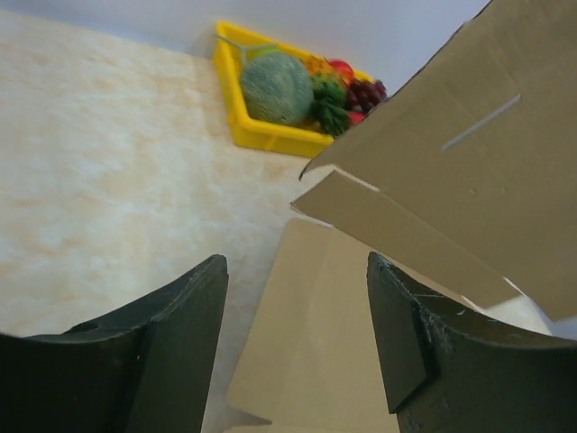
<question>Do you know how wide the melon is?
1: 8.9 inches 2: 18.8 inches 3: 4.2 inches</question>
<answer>3</answer>
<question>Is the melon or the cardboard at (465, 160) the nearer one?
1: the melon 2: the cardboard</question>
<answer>2</answer>
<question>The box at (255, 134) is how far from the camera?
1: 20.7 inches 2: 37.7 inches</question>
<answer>1</answer>
